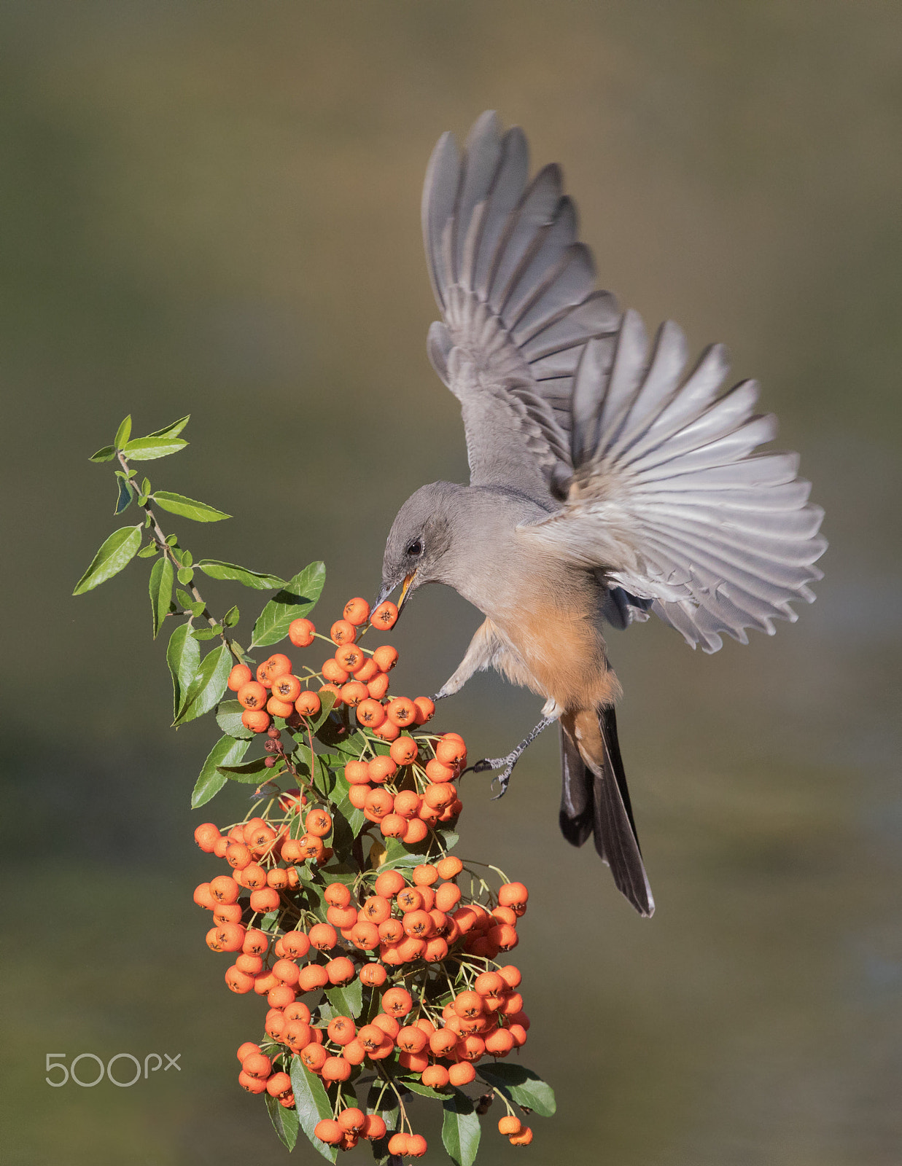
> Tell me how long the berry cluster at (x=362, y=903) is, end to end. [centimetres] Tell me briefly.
It's about 16 centimeters long.
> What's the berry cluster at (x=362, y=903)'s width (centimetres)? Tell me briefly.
Around 10 centimeters, I'd say.
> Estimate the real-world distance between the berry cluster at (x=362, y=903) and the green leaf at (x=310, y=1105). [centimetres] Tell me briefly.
Looks like 6 centimeters.
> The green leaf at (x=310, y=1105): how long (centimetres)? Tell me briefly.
around 3 centimeters
